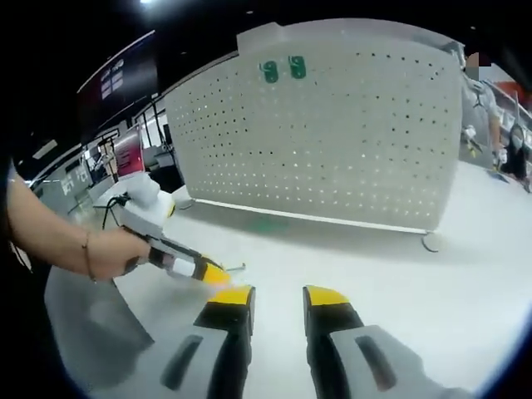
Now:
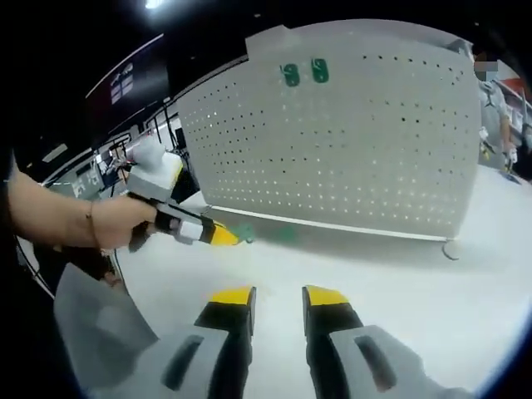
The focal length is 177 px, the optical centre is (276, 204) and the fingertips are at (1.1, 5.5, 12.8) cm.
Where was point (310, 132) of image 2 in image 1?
[288, 127]
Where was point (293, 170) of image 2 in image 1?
[274, 164]
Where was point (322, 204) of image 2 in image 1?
[303, 197]
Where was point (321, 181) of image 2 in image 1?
[302, 174]
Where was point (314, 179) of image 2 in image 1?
[296, 172]
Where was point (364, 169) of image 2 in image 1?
[344, 163]
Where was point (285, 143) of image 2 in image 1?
[265, 137]
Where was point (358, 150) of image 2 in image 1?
[337, 145]
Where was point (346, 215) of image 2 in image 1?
[328, 207]
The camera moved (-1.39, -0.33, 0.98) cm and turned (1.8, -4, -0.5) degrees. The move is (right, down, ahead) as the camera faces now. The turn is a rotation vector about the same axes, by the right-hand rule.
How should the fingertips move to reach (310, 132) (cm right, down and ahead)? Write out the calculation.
In image 1: (288, 127)
Lens distortion: small
Corrected for the turn = (288, 127) rotated by (-1.8, 4, 0.5) degrees = (301, 133)
Disparity in x = 301 − 310 = -9 px, too small to triangulate
Depth by eye ≈ 29.1 cm
Right of the camera ≈ 6.0 cm
Down from the camera ≈ -12.8 cm
From the fingertips = (right, down, depth) − fingertips = (6.0, -12.8, 29.1) − (1.1, 5.5, 12.8) = (4.9, -18.3, 16.3) cm
Between the fingers? no
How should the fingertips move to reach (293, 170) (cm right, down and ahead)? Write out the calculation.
In image 1: (274, 164)
Lens distortion: small
Corrected for the turn = (274, 164) rotated by (-1.8, 4, 0.5) degrees = (287, 170)
Disparity in x = 287 − 293 = -6 px, too small to triangulate
Depth by eye ≈ 35.0 cm
Right of the camera = (x − centre x) × depth ÷ focal length = (293 − 276) × 35.0 ÷ 177 = 3.4 cm
Down from the camera = (y − centre y) × depth ÷ focal length = (170 − 204) × 35.0 ÷ 177 = -6.7 cm
From the fingertips = (right, down, depth) − fingertips = (3.4, -6.7, 35.0) − (1.1, 5.5, 12.8) = (2.3, -12.2, 22.2) cm
Between the fingers? no
